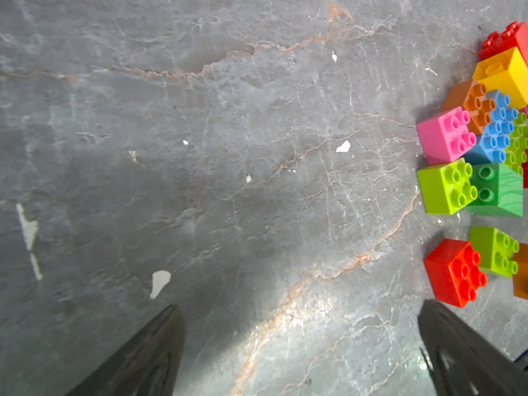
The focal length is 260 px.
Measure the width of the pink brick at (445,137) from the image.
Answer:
About 3.7 centimeters.
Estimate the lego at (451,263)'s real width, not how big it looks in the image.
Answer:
3.6 centimeters, roughly.
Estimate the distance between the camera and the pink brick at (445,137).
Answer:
18.4 centimeters.
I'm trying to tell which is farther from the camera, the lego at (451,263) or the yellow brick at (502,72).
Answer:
The yellow brick is farther.
